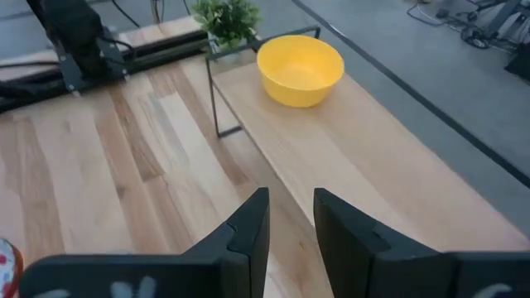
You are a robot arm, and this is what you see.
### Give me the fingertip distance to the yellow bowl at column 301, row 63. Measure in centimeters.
roughly 34.2 cm

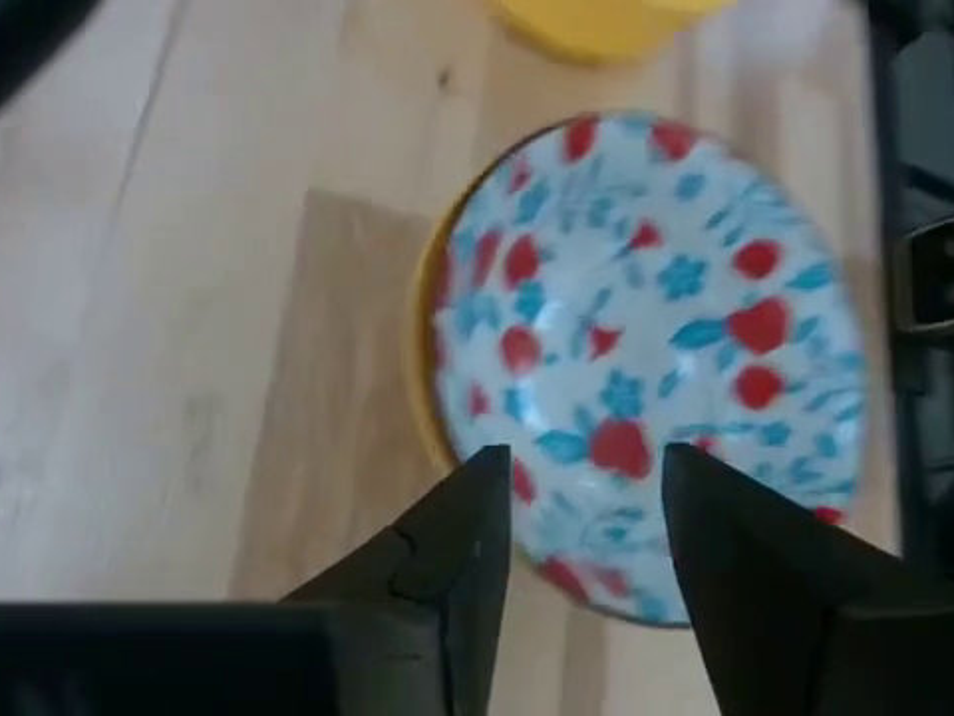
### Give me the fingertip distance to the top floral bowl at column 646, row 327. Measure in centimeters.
roughly 9.8 cm

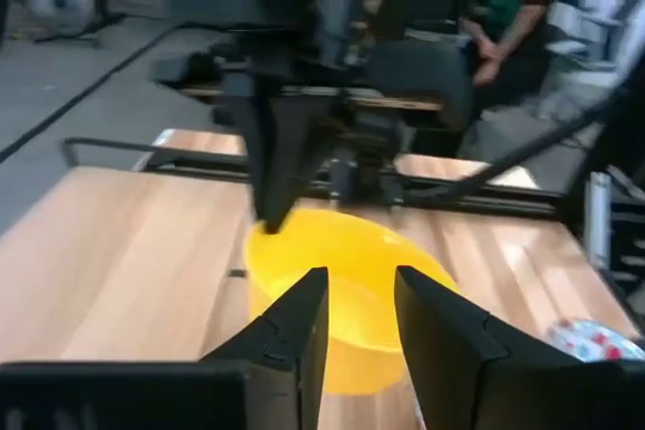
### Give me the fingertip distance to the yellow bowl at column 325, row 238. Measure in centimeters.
roughly 13.3 cm

